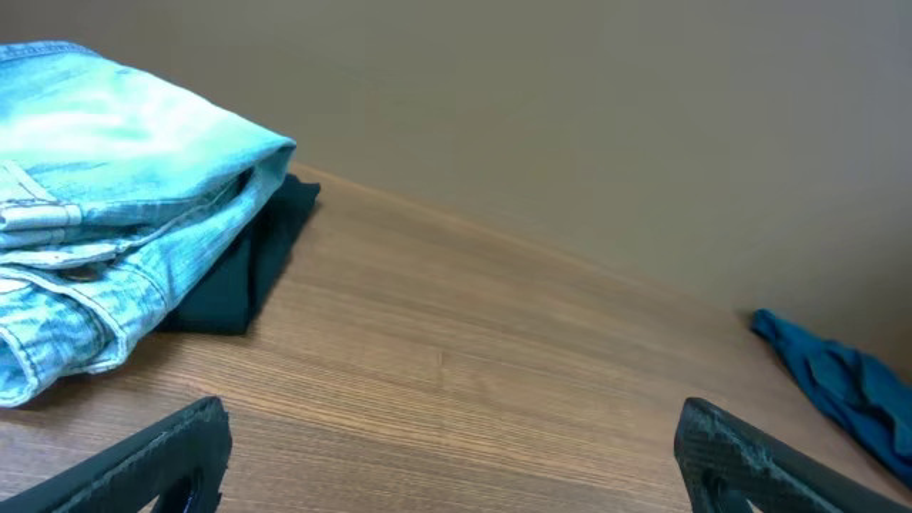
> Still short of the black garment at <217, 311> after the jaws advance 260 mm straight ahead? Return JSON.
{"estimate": false}
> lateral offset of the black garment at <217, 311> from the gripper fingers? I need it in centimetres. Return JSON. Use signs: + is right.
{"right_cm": -16}
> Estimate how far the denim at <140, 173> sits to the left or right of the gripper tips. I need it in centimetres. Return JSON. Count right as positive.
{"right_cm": -22}
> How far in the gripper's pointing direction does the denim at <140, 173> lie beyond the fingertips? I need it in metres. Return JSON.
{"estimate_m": 0.24}
